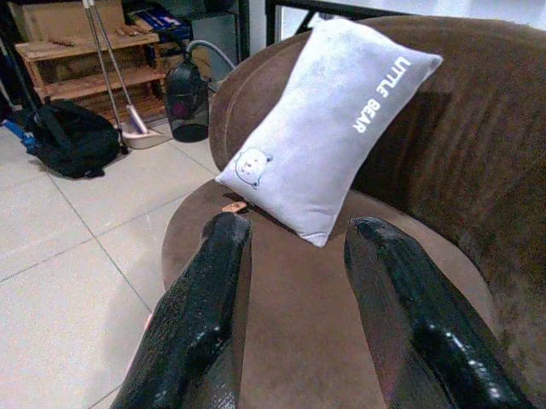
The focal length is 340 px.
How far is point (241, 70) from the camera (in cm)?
78.5
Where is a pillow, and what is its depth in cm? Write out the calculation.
Pixel: (353, 78)
Opposite edges: (269, 212), (383, 35)
Span in pixels = √((383 - 269)² + (212 - 35)²) = 211 px
Actual span ≈ 38.7 cm
Distance = focal length × actual span / span in pixels = 340 × 38.7 / 211 = 62.4 cm
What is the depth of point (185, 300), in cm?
6.3
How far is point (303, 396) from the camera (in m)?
0.473
